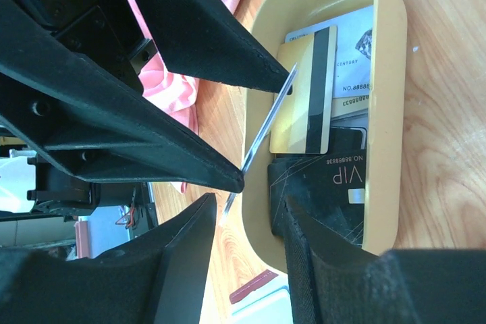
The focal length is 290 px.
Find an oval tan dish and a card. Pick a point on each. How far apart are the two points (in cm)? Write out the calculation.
Oval tan dish: pixel (283, 16), depth ≈ 20.7 cm
Card: pixel (300, 129), depth ≈ 20.3 cm
Difference in the image plane ≈ 8.2 cm
Depth difference = 20.7 - 20.3 = 0.4 cm
Total distance = √(difference in the image plane² + depth difference²) = √(8.2² + 0.4²) = 8.2 cm
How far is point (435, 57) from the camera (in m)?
0.157
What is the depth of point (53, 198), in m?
0.374
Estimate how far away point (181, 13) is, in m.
0.130
